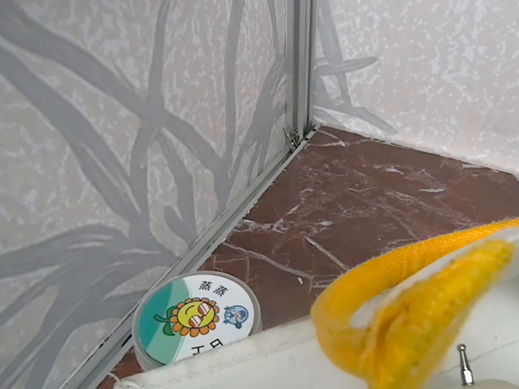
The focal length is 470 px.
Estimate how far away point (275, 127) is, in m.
0.680
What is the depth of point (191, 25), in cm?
45.4
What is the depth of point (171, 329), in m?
0.297
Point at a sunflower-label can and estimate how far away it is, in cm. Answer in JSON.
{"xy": [199, 312], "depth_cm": 30.7}
